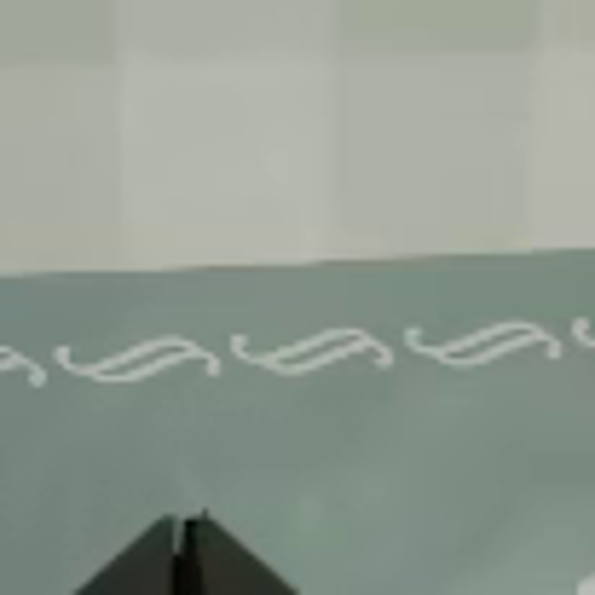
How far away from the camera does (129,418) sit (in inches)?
10.95

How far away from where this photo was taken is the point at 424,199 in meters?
0.273

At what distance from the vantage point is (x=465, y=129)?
0.882ft

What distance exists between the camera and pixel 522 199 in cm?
27.7

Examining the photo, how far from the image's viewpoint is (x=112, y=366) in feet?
0.895

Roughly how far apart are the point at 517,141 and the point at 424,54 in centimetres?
2.7

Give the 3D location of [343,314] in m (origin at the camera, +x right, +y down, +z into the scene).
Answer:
(0.010, 0.004, 0.279)

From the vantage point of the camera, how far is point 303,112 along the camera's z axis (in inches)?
10.25

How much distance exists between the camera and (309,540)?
29.8cm

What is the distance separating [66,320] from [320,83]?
0.229 ft

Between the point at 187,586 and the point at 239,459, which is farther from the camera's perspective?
the point at 239,459

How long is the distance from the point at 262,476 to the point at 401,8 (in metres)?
0.104

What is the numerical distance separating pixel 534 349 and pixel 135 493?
9.1cm

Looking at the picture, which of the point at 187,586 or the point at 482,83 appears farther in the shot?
the point at 482,83

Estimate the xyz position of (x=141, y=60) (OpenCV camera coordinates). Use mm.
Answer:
(-30, -45, 250)

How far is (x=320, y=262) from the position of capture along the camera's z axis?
0.274m

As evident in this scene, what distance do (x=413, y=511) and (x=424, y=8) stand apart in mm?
112

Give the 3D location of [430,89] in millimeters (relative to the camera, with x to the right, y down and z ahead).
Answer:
(26, -41, 264)

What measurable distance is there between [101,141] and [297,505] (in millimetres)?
94

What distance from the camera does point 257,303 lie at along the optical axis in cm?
27.4
